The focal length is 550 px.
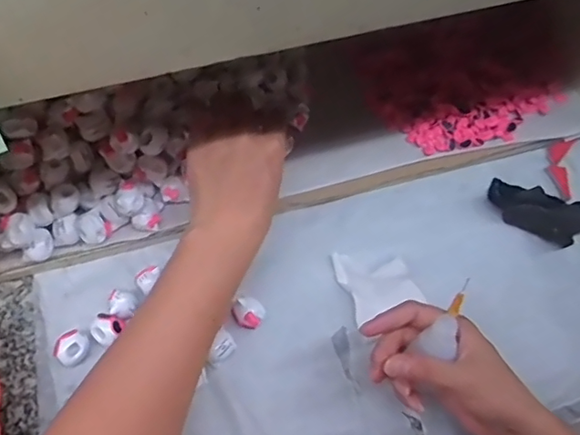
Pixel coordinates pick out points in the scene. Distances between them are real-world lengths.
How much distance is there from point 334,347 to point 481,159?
8.61 inches

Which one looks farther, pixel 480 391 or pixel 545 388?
pixel 545 388

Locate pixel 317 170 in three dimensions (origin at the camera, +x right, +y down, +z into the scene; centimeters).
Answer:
(2.5, -4.2, 49.3)

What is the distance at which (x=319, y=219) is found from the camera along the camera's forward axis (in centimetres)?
46.7

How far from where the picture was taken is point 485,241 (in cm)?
48.6

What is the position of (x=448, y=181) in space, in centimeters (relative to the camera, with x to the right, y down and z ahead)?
(14.0, -3.2, 49.4)

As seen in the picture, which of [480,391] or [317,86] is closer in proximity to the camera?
[480,391]

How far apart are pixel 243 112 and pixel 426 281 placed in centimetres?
20.0

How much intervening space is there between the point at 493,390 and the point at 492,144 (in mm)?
229

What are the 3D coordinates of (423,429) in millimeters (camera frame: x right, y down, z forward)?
(99, 158, 414)

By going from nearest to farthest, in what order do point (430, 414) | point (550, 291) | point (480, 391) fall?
point (480, 391), point (430, 414), point (550, 291)

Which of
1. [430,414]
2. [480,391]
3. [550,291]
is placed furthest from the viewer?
[550,291]

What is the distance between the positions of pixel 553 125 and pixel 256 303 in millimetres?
325

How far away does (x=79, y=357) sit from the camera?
40.1 cm

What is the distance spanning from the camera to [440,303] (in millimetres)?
450

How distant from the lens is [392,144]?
50.1cm

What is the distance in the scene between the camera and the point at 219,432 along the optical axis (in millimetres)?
399

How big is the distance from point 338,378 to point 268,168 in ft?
0.554

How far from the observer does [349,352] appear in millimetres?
430

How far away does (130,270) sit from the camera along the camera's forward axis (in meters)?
0.442

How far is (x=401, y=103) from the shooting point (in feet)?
1.676

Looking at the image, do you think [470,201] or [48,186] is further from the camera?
[470,201]

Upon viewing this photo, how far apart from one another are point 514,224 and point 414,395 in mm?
192
